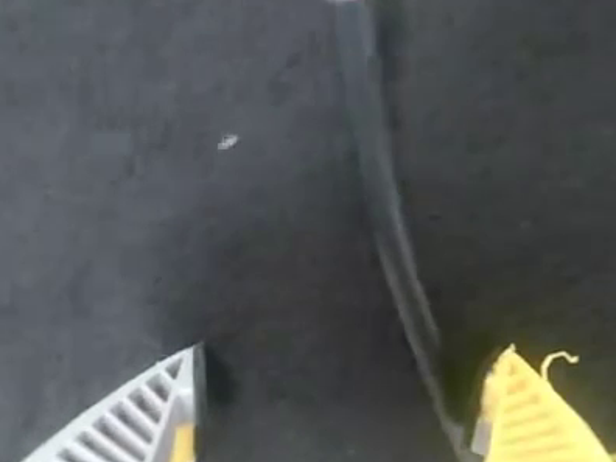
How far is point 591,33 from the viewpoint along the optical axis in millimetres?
107

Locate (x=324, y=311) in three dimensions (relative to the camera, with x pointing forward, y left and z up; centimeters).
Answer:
(11.7, -0.3, -1.3)

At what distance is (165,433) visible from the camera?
3.91 inches

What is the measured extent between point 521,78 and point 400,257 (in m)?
0.032

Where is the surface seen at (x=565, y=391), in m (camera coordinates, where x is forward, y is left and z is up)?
(0.128, -0.046, -0.029)

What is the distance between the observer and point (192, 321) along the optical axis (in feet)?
0.375

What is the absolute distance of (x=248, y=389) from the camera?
12.0 centimetres

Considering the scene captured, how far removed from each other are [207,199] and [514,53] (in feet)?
0.164

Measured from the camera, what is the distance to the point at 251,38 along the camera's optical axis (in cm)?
10.1

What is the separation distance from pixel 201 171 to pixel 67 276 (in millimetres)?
27

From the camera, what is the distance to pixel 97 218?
0.350ft

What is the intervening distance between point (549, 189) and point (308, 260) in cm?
3.9

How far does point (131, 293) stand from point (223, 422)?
29 mm

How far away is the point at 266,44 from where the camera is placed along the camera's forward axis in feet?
0.334

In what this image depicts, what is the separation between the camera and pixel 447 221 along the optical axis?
11.4 centimetres

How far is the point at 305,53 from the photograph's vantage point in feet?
0.337

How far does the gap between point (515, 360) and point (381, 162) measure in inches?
1.60

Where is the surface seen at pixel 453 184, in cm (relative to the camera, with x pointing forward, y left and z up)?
(11.2, -2.3, 0.7)
